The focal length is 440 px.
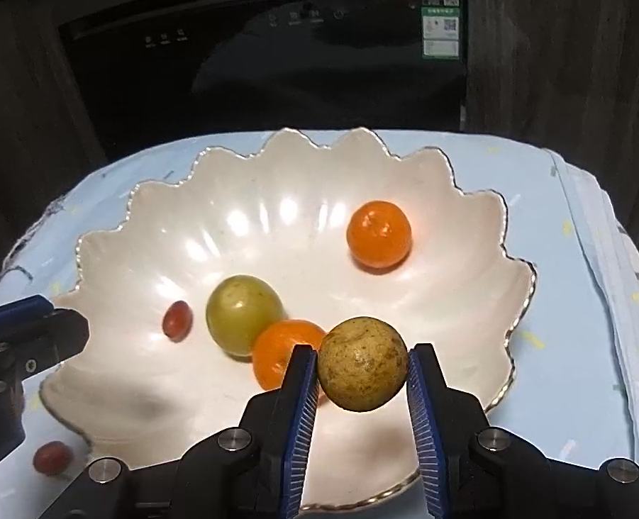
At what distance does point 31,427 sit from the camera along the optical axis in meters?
0.25

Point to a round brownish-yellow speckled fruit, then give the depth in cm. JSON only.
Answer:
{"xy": [362, 362], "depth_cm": 11.1}

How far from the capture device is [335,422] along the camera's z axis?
225 mm

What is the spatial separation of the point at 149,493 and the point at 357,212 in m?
0.24

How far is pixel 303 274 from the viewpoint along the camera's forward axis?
31.2 centimetres

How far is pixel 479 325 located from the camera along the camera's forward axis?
8.56 inches

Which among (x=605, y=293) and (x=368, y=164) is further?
(x=368, y=164)

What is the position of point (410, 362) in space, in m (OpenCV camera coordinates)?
(0.024, 0.028, 0.115)

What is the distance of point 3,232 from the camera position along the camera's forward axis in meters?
0.53

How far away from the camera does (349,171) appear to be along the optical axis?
1.055 feet

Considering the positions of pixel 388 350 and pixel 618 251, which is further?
pixel 618 251

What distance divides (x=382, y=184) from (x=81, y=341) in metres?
0.22

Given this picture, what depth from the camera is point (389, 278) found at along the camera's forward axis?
0.951 ft

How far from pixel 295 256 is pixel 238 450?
249 millimetres

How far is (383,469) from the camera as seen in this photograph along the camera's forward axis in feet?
0.56

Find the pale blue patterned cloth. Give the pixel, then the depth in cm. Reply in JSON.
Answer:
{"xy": [553, 191], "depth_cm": 31.9}

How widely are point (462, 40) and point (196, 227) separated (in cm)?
35.6

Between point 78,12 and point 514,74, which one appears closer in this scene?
point 514,74

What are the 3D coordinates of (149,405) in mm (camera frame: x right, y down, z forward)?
(-103, 88, 241)
